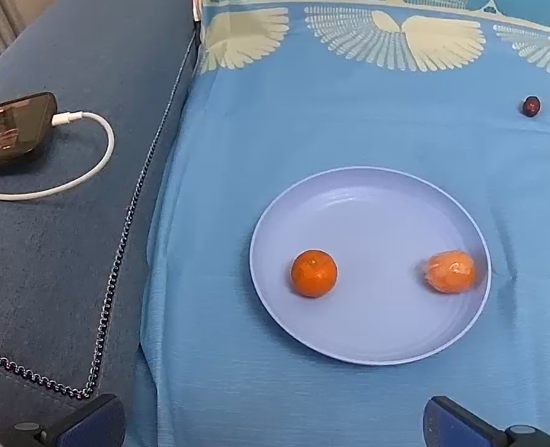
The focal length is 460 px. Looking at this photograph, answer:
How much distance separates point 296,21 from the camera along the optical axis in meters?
0.65

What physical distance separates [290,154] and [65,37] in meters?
0.27

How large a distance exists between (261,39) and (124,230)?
0.41 metres

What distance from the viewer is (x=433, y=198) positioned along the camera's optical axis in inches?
15.72

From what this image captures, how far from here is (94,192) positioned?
329 mm

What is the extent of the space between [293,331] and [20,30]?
0.97m

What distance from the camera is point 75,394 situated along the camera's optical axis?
0.833ft

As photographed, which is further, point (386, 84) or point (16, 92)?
point (386, 84)

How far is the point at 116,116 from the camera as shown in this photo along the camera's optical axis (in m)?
0.38

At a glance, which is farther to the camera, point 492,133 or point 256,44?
point 256,44

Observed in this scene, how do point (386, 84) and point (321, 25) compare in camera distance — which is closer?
point (386, 84)

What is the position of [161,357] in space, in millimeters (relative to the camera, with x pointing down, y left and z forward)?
(97, 84, 320)

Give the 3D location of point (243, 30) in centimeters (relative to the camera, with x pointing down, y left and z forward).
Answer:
(-29.3, 4.7, 65.0)

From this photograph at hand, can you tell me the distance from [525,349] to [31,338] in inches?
13.95

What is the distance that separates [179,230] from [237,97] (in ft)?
0.73

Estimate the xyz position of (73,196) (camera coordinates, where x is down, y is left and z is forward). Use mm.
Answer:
(-22, 142, 303)

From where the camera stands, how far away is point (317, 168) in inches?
18.31

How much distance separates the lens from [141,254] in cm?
37.9

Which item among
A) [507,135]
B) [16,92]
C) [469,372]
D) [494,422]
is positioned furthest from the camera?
[507,135]

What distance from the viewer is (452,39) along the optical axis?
2.014 feet

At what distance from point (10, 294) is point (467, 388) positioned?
0.32 meters

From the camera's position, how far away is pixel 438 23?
632 mm

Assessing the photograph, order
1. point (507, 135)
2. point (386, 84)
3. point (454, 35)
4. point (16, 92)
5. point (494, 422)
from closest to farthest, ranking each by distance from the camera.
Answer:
point (494, 422) < point (16, 92) < point (507, 135) < point (386, 84) < point (454, 35)
